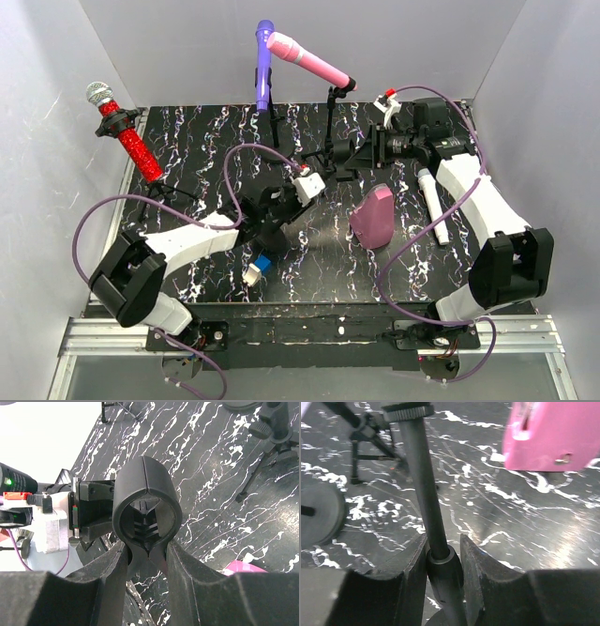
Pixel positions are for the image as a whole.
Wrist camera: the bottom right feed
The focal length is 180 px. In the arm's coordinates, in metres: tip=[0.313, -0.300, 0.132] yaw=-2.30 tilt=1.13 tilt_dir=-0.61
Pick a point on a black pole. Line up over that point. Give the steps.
Black pole: at (424, 490)
Where the gripper would land: (444, 537)
Gap right in the image ≈ 0.007 m, after correcting for the viewing angle (in raw pixels, the point is left of the landing spot)
Gap up in the image ≈ 0.016 m
Image right, in the arm's axes = (cos(yaw), sin(yaw)) = (cos(-2.30), sin(-2.30)) = (-0.666, -0.746)
Image up, in the arm's axes = (-sin(yaw), cos(yaw)) = (0.746, -0.666)
Move = gap right × image right + gap up × image up = 0.007 × (-0.666, -0.746) + 0.016 × (0.746, -0.666) = (0.007, -0.016) m
Target = tip + move = (0.313, -0.300) + (0.007, -0.016) = (0.320, -0.316) m
Distance to move = √(0.007² + (-0.016)²) = 0.017 m
Already lined up (within 0.02 m)? 0.017 < 0.02, so yes
